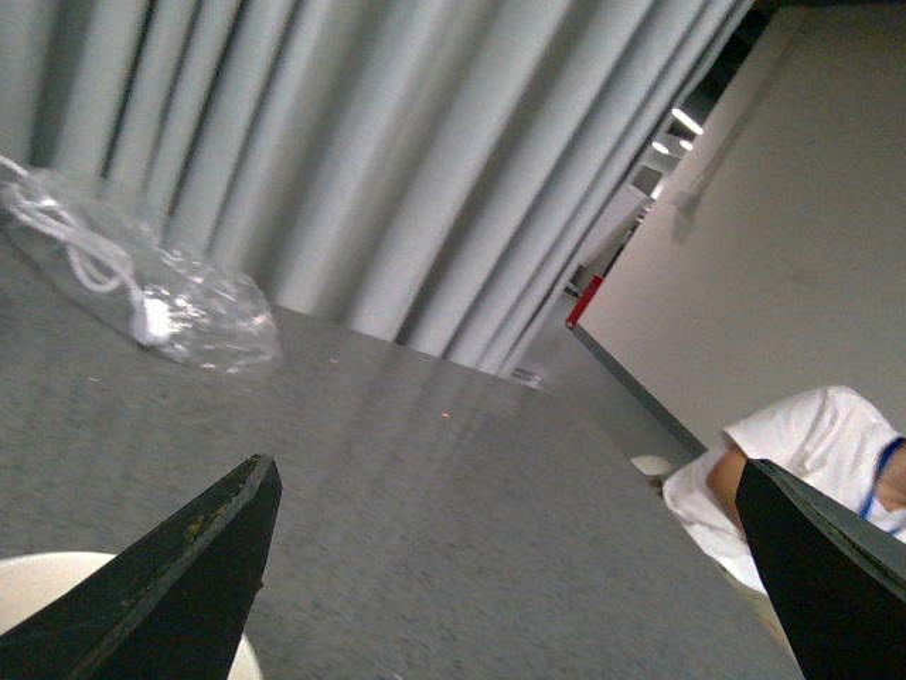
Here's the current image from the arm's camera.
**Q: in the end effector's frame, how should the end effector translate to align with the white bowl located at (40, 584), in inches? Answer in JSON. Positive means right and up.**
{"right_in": -5.9, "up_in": -3.8}

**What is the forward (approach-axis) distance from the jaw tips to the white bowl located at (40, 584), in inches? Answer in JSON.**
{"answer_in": 1.9}

